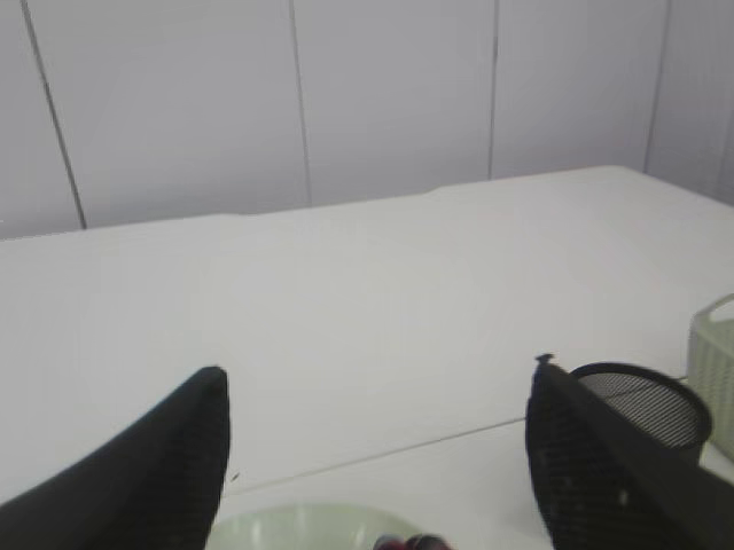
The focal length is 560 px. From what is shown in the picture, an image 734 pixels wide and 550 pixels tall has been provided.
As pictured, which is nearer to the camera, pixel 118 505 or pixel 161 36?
pixel 118 505

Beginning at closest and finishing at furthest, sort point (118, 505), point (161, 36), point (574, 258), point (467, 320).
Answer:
point (118, 505) → point (467, 320) → point (574, 258) → point (161, 36)

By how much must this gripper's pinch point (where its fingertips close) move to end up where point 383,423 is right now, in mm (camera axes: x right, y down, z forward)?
(11, 106, 346)

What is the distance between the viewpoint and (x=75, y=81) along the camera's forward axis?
2.755 ft

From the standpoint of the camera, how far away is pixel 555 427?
0.337ft

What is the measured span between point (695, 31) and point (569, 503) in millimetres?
1203

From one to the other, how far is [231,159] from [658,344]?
0.70 m

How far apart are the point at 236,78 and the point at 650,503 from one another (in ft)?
3.05

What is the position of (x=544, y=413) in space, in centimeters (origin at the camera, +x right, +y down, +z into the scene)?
(3.3, 3.0, 10.8)

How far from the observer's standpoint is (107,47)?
0.84 m

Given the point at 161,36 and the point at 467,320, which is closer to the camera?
the point at 467,320

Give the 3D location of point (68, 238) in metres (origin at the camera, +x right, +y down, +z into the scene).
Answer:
(-0.434, -0.025, 0.826)

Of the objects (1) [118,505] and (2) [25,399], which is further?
(2) [25,399]

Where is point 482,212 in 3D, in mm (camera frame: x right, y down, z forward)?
(180, -69, 888)

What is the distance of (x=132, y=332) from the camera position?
598mm

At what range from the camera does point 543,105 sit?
108.5 cm

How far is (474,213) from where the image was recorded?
0.88 metres

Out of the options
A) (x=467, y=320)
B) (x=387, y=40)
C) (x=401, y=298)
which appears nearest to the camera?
(x=467, y=320)

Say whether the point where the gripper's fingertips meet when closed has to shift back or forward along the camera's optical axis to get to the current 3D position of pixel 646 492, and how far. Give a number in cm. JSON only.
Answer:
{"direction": "back", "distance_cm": 4.7}

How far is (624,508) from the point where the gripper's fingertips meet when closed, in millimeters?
53

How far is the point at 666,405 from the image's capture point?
0.36 meters

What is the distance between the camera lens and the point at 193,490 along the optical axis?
99 millimetres

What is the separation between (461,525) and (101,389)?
33.8 cm

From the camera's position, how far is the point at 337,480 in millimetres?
413

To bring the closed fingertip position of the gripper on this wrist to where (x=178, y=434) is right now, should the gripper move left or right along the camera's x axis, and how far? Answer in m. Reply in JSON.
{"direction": "left", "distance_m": 0.033}

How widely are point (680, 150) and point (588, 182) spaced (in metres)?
0.27

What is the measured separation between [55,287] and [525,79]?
2.778 feet
